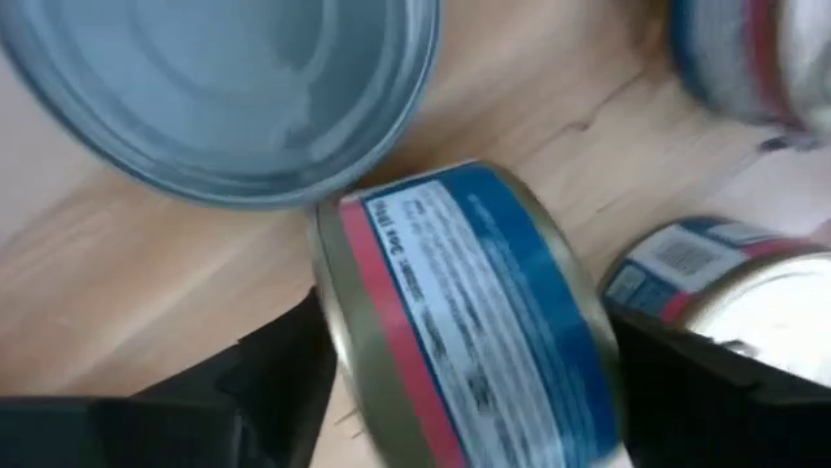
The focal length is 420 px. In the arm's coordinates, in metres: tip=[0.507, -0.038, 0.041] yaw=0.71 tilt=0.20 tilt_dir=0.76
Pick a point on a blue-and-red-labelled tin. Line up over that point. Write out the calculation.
Blue-and-red-labelled tin: at (461, 306)
Spot straight below the gripper: (461, 307)
Offset right in the image ~ -0.011 m
Offset up in the image ~ 0.018 m
Image right, in the arm's axes = (cos(yaw), sin(yaw)) = (cos(0.71), sin(0.71)) = (0.758, 0.652)
Image up, in the arm's axes = (-sin(yaw), cos(yaw)) = (-0.652, 0.758)
Move = offset right * image right + offset up * image up = -0.011 * (0.758, 0.652) + 0.018 * (-0.652, 0.758) = (-0.020, 0.006) m
Goal = tip + move = (0.507, -0.038) + (-0.020, 0.006) = (0.487, -0.032) m
Distance to move = sqrt((-0.020)**2 + 0.006**2) = 0.021 m
Lined up before the move (within 0.02 m)? 0.021 >= 0.02, so no
